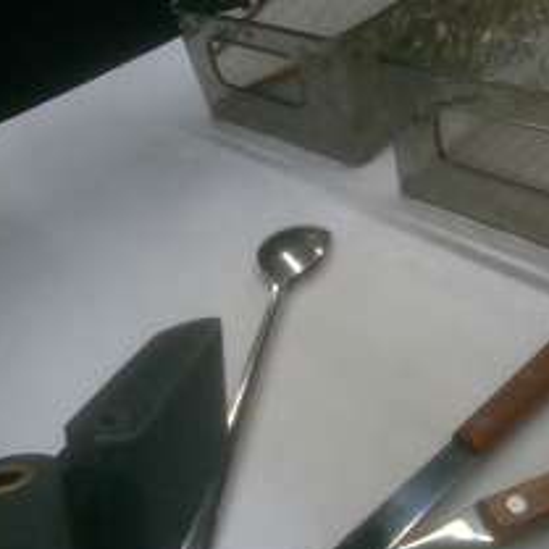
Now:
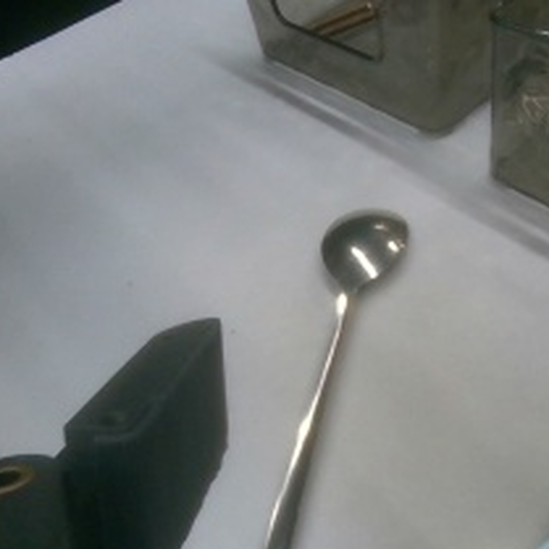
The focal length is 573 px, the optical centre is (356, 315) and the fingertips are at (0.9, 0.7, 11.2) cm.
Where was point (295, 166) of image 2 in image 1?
[236, 197]
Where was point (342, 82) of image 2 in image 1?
[277, 131]
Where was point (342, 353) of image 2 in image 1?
[272, 332]
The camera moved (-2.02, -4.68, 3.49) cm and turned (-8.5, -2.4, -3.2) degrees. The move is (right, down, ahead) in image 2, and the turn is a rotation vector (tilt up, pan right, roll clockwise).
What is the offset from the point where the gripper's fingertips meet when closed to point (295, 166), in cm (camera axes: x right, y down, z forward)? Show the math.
In image 1: (236, 197)
Lens distortion: small
Without the rotation = (236, 197) rotated by (8.5, 2.4, 3.2) degrees = (266, 100)
Parallax in y = 100 − 166 = -66 px
Pixels from centre = 100 − 315 = -215 px
Depth = (focal length × move down − pixels from centre × move ahead) / parallax = (573 × (-4.68) − (-215) × 3.49) / (-66) = (-2681.64 − (-750.35)) / (-66) = -1931.29 / (-66) = 29.3 cm
Right of the camera = (x − centre x) × depth / focal length = (295 − 356) × 29.3 / 573 = -3.1 cm
Down from the camera = (y − centre y) × depth / focal length = (166 − 315) × 29.3 / 573 = -7.6 cm
From the fingertips = (right, down, depth) − fingertips = (-3.1, -7.6, 29.3) − (0.9, 0.7, 11.2) = (-4.0, -8.3, 18.1) cm
Would the fingertips close on that exact spot? no
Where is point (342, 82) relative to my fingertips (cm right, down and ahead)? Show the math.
In image 1: (277, 131)
Lens distortion: small
Without the rotation = (277, 131) rotated by (8.5, 2.4, 3.2) degrees = (311, 29)
Parallax in y = 29 − 82 = -53 px
Pixels from centre = 29 − 315 = -286 px
Depth = (focal length × move down − pixels from centre × move ahead) / parallax = (573 × (-4.68) − (-286) × 3.49) / (-53) = (-2681.64 − (-998.14)) / (-53) = -1683.5 / (-53) = 31.8 cm
Right of the camera = (x − centre x) × depth / focal length = (342 − 356) × 31.8 / 573 = -0.8 cm
Down from the camera = (y − centre y) × depth / focal length = (82 − 315) × 31.8 / 573 = -12.9 cm
From the fingertips = (right, down, depth) − fingertips = (-0.8, -12.9, 31.8) − (0.9, 0.7, 11.2) = (-1.7, -13.6, 20.6) cm
Would the fingertips close on that exact spot? no
